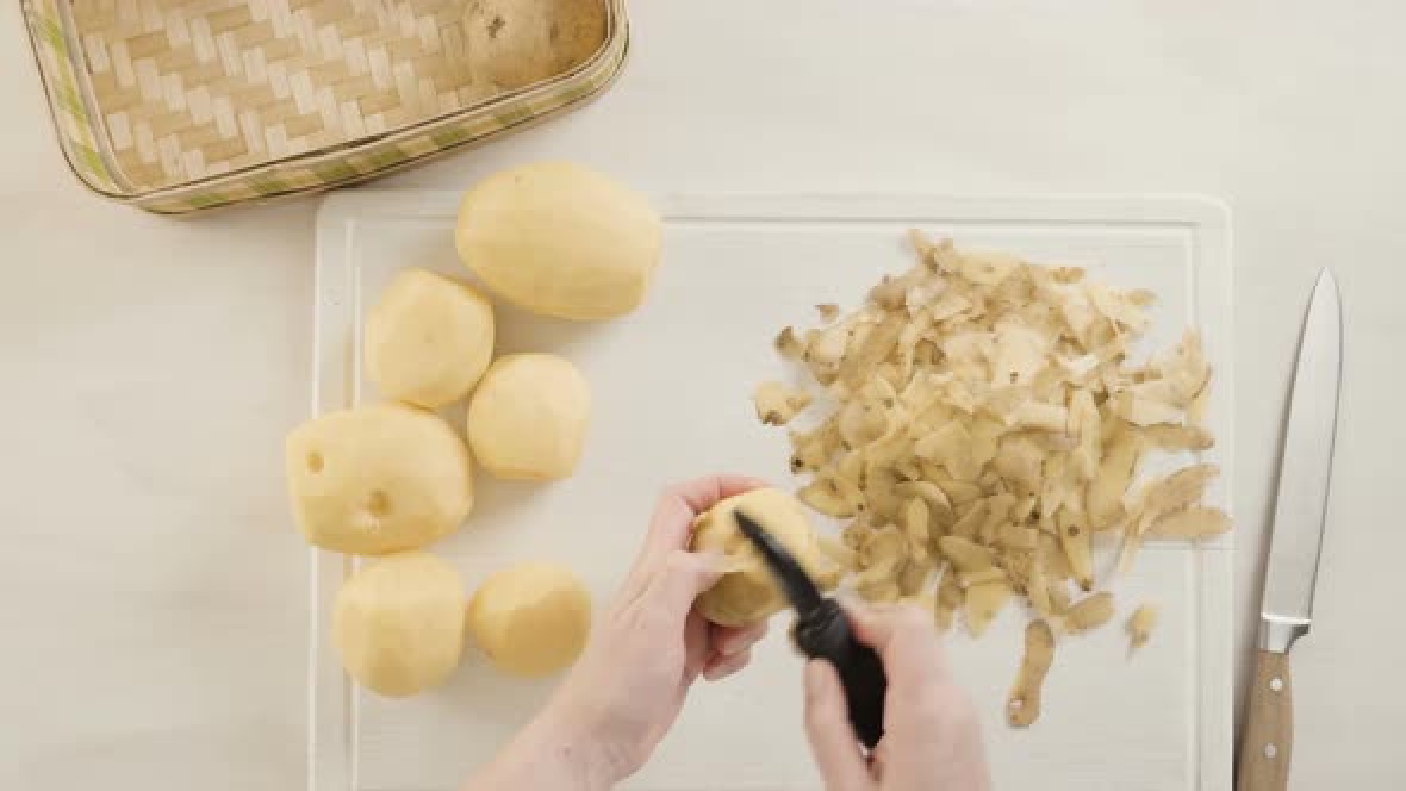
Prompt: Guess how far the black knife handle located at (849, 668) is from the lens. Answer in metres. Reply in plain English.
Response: Measured from the camera, the black knife handle located at (849, 668) is 0.799 meters away.

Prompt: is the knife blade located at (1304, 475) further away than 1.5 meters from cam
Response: No

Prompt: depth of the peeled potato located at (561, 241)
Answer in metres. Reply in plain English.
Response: The camera is separated from the peeled potato located at (561, 241) by 0.895 meters.

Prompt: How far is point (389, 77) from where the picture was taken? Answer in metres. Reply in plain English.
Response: The camera's distance to point (389, 77) comes out to 0.956 meters.

